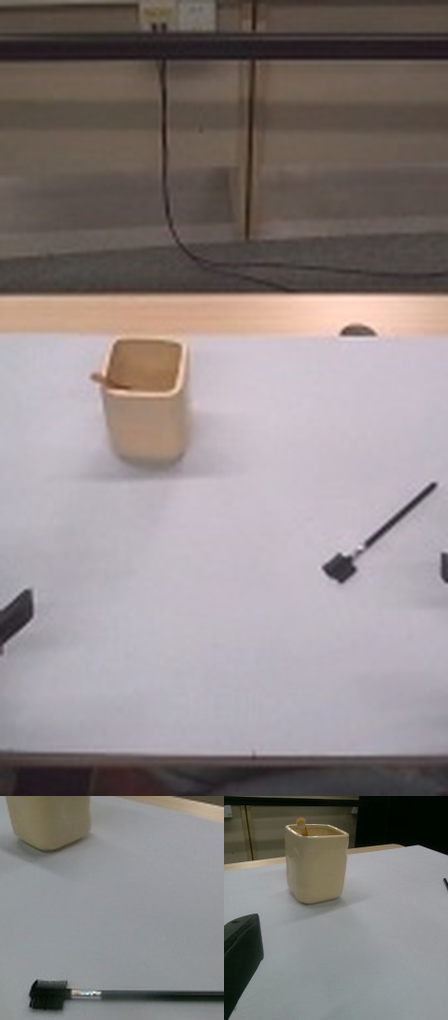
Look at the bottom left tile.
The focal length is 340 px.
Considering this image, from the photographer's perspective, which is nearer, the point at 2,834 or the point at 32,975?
the point at 32,975

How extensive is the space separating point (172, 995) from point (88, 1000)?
0.182 feet

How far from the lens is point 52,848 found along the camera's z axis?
0.396 metres

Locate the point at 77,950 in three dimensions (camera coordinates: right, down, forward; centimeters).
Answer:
(-2.8, 3.3, 26.9)

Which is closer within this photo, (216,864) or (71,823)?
(216,864)

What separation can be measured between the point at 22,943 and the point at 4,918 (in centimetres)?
4.2

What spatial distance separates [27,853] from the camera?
403 mm

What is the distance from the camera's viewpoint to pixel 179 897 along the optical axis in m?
0.321

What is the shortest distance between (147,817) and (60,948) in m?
0.270

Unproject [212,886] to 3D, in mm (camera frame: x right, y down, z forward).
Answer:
(93, -21, 333)

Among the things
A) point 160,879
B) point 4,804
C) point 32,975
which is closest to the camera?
point 32,975

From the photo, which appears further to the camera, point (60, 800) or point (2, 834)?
point (2, 834)

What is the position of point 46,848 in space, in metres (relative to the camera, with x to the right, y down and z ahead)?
(-0.078, -0.070, 0.393)

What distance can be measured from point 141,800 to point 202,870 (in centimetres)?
26.3

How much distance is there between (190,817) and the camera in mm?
465

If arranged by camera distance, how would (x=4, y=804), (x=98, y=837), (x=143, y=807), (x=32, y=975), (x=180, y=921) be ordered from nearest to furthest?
(x=32, y=975) < (x=180, y=921) < (x=98, y=837) < (x=143, y=807) < (x=4, y=804)

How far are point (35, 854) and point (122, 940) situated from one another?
0.182 m

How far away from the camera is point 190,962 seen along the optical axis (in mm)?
256

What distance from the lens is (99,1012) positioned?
0.730ft

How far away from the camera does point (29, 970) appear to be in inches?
9.92

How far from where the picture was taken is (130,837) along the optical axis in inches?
16.69

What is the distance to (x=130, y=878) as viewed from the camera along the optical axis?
0.350 metres

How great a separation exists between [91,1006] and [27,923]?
10.6 cm
